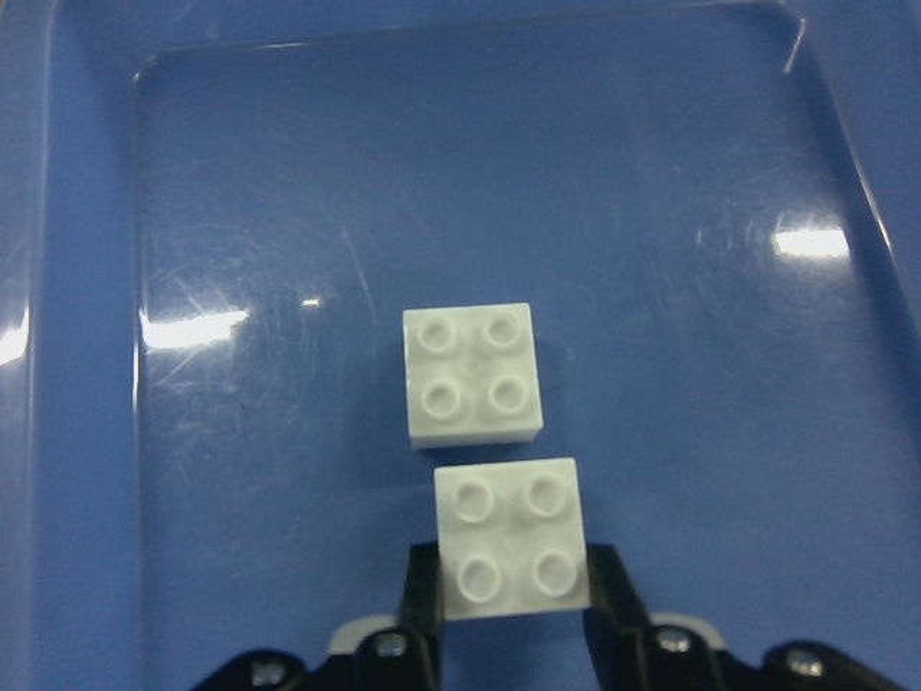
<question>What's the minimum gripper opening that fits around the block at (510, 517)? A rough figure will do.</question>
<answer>about 3 cm</answer>
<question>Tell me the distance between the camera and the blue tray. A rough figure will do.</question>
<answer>about 20 cm</answer>
